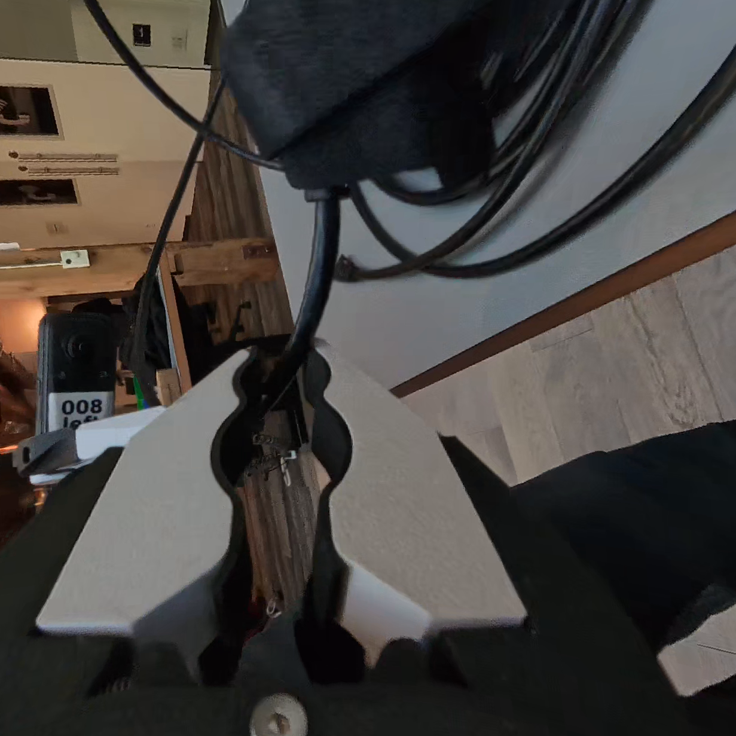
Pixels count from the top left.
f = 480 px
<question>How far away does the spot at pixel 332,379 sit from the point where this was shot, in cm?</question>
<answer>Estimated at 11.5 cm.</answer>
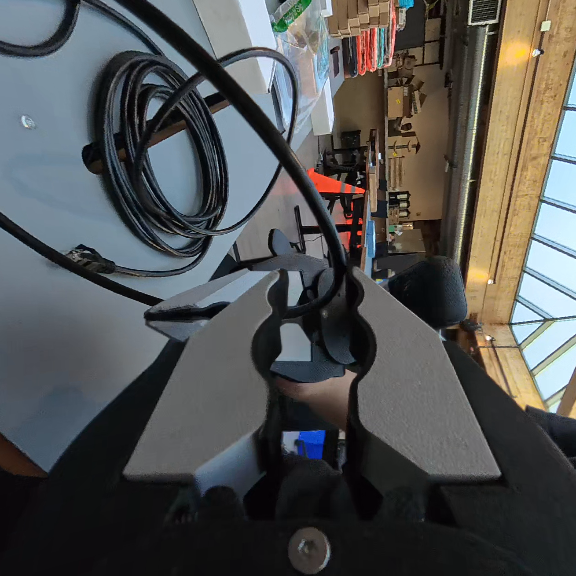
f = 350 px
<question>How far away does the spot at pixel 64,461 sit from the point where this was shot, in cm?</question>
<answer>Estimated at 6.9 cm.</answer>
